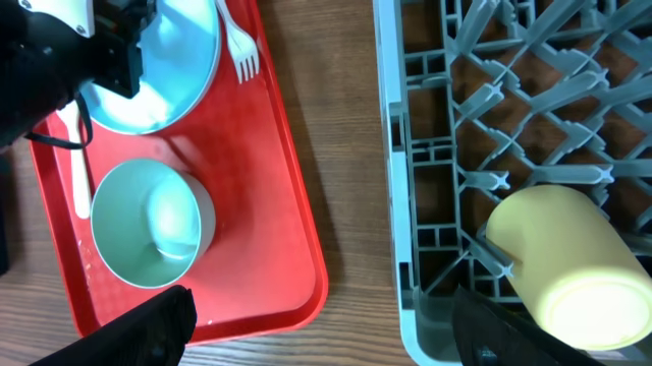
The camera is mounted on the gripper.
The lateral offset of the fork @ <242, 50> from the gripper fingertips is 7.7 cm to the left.
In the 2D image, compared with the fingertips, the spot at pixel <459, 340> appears lower.
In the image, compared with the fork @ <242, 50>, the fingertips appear lower.
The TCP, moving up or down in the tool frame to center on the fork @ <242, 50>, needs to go 5.6 cm up.
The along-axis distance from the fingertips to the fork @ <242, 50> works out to 26.2 cm.
